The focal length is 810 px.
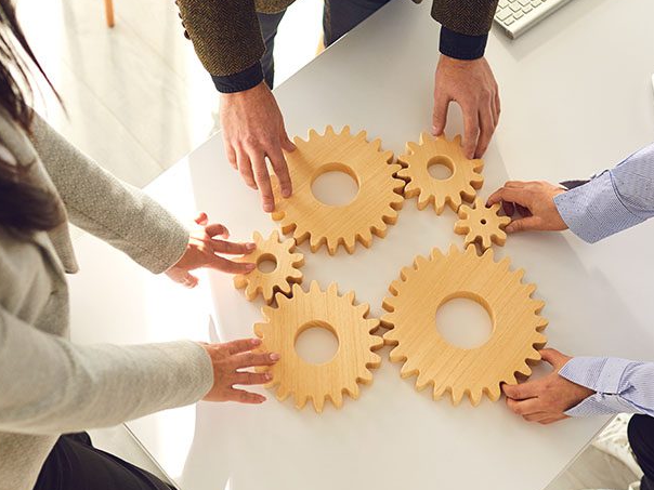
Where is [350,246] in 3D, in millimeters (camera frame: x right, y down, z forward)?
(40, 2, 1375)

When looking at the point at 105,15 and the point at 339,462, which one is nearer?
the point at 339,462

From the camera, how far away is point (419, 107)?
1525 mm

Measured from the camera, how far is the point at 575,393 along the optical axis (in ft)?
4.02

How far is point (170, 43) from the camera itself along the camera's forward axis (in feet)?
8.93

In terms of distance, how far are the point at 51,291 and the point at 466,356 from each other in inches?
25.4

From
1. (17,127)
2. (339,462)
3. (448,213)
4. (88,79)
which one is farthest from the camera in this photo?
(88,79)

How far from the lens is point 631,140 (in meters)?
1.50

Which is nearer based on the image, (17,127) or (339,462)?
(17,127)

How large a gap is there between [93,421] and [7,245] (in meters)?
0.24

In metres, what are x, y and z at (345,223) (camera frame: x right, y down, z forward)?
(0.03, -0.04, 1.39)

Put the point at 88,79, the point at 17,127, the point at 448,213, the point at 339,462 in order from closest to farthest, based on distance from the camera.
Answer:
the point at 17,127 < the point at 339,462 < the point at 448,213 < the point at 88,79

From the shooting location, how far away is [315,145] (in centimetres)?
146

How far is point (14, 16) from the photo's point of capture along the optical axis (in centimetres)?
91

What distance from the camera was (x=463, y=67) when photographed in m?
1.44

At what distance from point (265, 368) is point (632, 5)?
1.05 metres

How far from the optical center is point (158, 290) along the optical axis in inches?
53.7

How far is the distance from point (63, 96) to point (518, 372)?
6.06 ft

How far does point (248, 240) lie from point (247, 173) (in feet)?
0.39

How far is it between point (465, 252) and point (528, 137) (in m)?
0.29

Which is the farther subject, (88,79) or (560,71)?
(88,79)

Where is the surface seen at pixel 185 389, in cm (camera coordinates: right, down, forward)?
(-19, 20, 110)

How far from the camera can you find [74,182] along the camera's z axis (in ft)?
3.75
